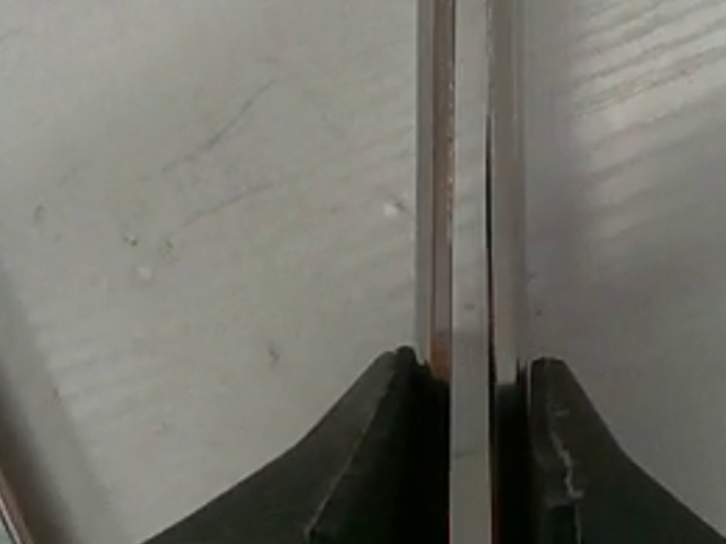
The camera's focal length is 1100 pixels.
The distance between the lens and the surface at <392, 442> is 130 mm.
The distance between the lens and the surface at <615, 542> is 85 mm.
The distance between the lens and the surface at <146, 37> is 172 mm.
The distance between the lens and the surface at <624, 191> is 151 mm.
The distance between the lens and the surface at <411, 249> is 161 mm.
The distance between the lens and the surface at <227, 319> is 172 mm.
